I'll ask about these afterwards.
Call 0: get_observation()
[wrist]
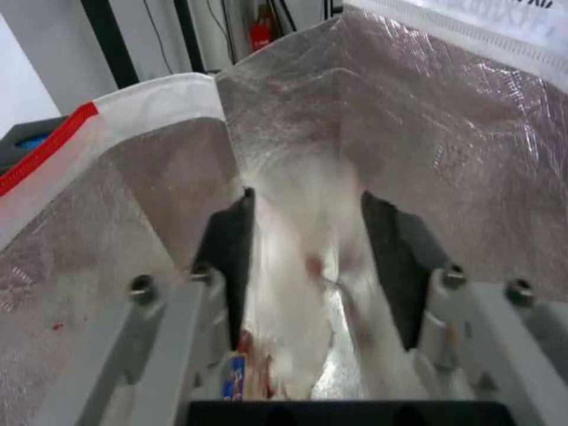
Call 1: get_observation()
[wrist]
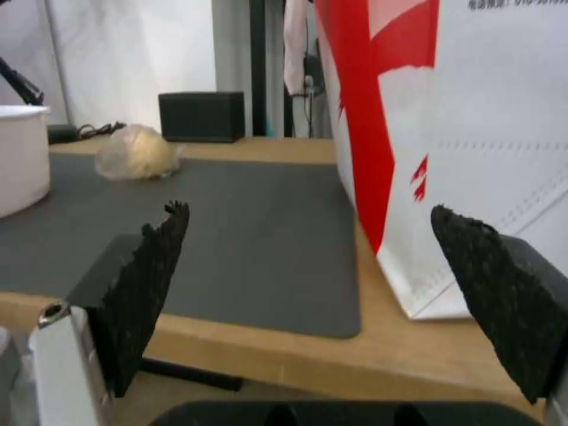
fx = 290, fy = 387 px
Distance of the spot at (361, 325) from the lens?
0.22 m

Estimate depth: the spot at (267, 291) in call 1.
0.25 m

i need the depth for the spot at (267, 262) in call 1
0.29 m

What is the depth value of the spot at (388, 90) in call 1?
0.20 m

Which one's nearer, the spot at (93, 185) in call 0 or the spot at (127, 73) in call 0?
the spot at (93, 185) in call 0

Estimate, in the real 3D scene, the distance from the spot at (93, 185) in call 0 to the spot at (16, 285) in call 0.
0.06 m

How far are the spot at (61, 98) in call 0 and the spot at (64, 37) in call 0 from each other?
0.11 m

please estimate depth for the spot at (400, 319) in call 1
0.22 m

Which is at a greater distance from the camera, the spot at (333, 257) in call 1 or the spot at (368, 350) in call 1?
the spot at (333, 257) in call 1

